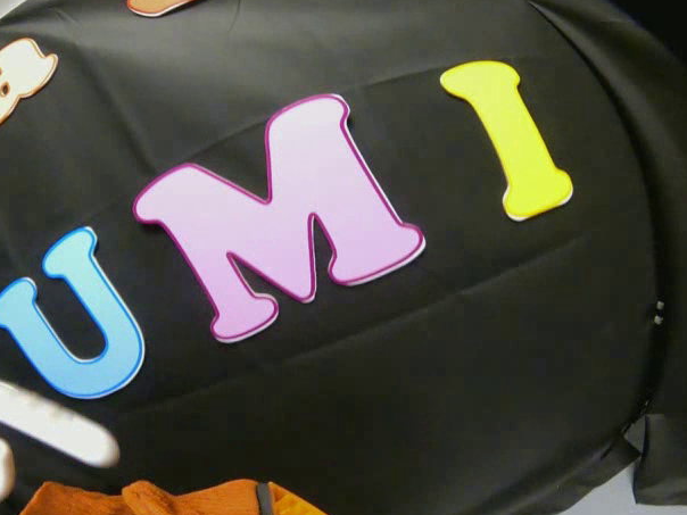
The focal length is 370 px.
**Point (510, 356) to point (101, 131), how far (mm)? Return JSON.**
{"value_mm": 772}

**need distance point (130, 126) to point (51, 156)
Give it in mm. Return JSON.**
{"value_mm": 154}

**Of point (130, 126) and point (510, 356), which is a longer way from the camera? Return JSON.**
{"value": "point (510, 356)"}

